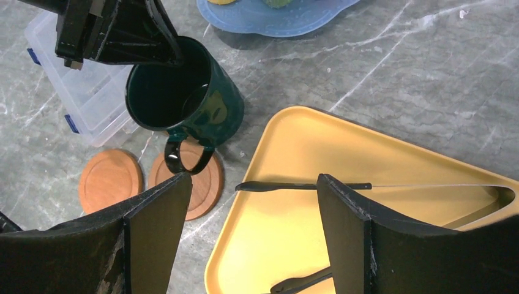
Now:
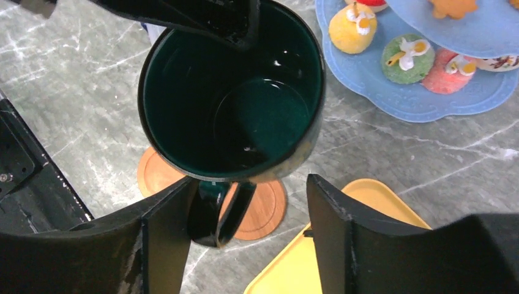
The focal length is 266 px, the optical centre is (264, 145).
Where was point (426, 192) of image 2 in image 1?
[357, 97]
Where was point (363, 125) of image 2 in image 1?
[268, 61]
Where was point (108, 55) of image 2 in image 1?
[31, 106]
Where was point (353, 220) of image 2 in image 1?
on the gripper
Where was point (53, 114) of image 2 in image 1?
[1, 178]
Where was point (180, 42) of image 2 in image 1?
moved
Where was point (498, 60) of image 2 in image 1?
out of view
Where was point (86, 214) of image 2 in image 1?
hidden
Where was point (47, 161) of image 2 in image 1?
[5, 221]
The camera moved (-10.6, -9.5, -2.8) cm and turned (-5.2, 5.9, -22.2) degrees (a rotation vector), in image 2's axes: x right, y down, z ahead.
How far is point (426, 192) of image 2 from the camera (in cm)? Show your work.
In image 1: (357, 97)
Lens distortion: small
Without the rotation = (357, 97) rotated by (5.2, -5.9, 22.2) degrees = (344, 107)
Parallax in y = 107 − 192 = -85 px
Pixels from centre = 107 − 145 = -38 px
Depth = (focal length × move down − pixels from centre × move ahead) / parallax = (266 × (-9.5) − (-38) × (-2.8)) / (-85) = (-2527 − 106.4) / (-85) = -2633.4 / (-85) = 31.0 cm
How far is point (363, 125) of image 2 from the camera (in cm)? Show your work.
In image 1: (268, 61)
Lens distortion: small
Without the rotation = (268, 61) rotated by (5.2, -5.9, 22.2) degrees = (278, 37)
Parallax in y = 37 − 125 = -88 px
Pixels from centre = 37 − 145 = -108 px
Depth = (focal length × move down − pixels from centre × move ahead) / parallax = (266 × (-9.5) − (-108) × (-2.8)) / (-88) = (-2527 − 302.4) / (-88) = -2829.4 / (-88) = 32.2 cm
